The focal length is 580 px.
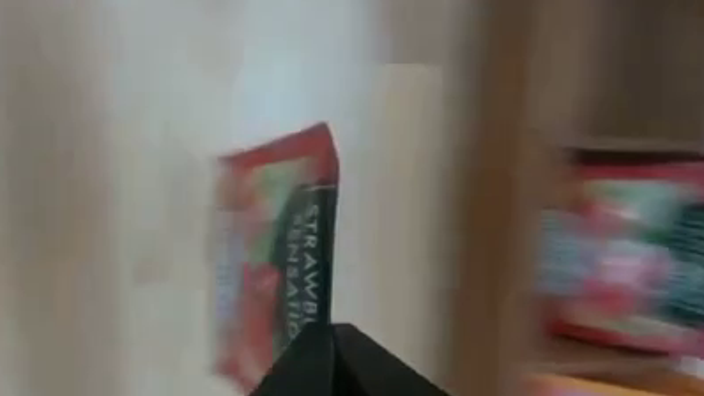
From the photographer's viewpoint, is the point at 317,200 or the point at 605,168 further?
the point at 605,168

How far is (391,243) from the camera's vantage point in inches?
8.95

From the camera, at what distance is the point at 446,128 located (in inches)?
9.06

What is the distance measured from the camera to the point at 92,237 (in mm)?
187

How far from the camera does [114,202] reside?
0.620 ft

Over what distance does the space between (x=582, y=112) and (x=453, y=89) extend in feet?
0.18

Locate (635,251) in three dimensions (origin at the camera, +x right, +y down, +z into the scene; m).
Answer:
(0.095, 0.019, 0.208)

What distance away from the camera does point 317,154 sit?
0.14 meters

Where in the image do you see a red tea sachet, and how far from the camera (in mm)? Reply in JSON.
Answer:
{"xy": [276, 258], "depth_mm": 144}

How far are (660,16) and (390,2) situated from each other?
0.352ft

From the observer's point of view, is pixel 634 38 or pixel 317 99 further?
pixel 634 38

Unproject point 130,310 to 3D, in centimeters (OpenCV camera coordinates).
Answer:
(-7.9, 4.0, 19.4)

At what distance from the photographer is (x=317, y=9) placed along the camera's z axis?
0.681 feet

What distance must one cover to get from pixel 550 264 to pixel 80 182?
0.17 meters

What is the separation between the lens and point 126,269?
0.631 ft

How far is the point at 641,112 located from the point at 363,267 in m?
0.13

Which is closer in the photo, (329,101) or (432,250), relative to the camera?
(329,101)

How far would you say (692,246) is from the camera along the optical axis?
0.667 feet
